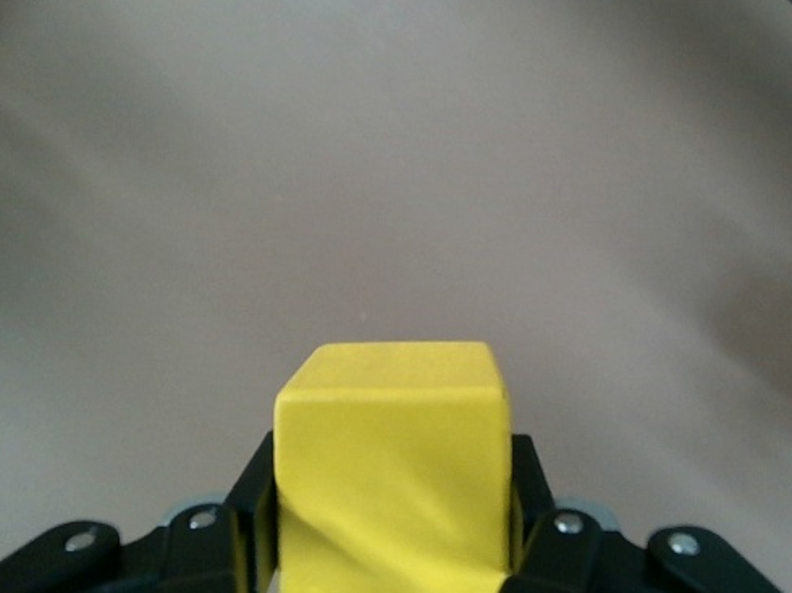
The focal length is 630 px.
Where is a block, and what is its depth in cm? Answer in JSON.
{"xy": [393, 430], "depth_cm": 13.5}
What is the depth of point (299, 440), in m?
0.136
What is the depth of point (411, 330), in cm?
57.7
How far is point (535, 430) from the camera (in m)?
0.584
